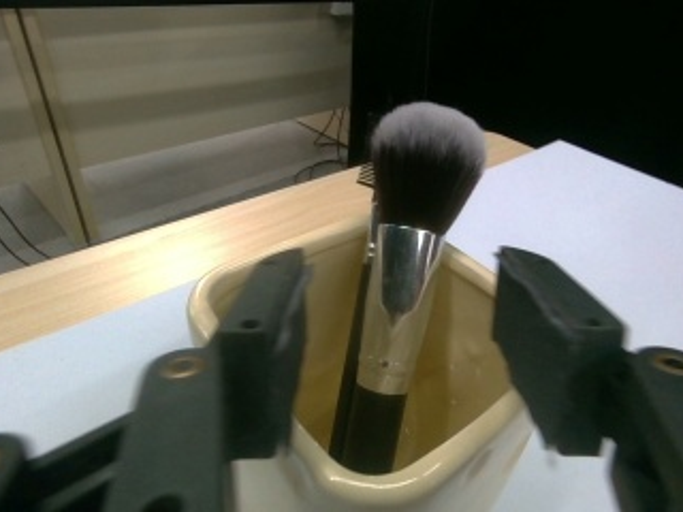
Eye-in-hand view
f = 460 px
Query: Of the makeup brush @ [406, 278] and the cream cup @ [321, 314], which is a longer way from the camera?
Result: cream cup
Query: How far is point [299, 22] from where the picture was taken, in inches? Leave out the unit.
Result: 59
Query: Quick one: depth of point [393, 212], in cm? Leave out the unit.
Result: 14
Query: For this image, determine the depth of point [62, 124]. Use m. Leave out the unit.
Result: 1.18
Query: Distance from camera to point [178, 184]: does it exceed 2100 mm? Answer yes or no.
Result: No
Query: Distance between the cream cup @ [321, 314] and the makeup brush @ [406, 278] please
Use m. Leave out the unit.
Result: 0.04
